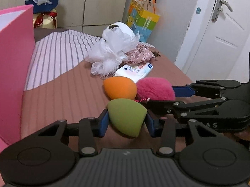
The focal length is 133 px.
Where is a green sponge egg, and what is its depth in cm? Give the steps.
Position in the image: (126, 116)
Opposite edges: (107, 109), (143, 123)
Size in the image = sqrt((143 - 107)^2 + (123 - 109)^2) = 39 px
Actual size: about 4.1 cm
Distance = focal length * actual size / size in the image = 133 * 4.1 / 39 = 14.0 cm
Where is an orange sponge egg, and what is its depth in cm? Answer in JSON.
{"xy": [119, 87], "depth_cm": 17.9}
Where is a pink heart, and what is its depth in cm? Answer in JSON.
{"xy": [154, 89], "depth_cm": 18.2}
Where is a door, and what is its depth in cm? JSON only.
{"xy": [222, 25], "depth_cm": 60.6}
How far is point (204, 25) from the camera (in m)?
0.56
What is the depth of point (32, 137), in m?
0.06
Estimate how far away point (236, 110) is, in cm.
9.8
